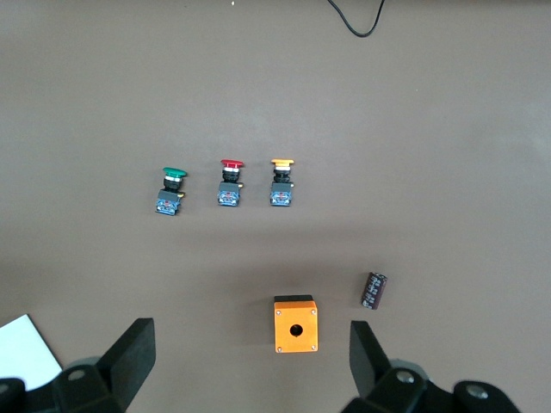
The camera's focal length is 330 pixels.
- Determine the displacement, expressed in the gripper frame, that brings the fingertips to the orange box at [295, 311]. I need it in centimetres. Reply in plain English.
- In the end effector's own frame, reaching the orange box at [295, 311] takes a move of 4.5 cm to the right, 16.0 cm down and 37.9 cm forward.
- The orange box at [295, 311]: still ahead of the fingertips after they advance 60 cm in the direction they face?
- Nope
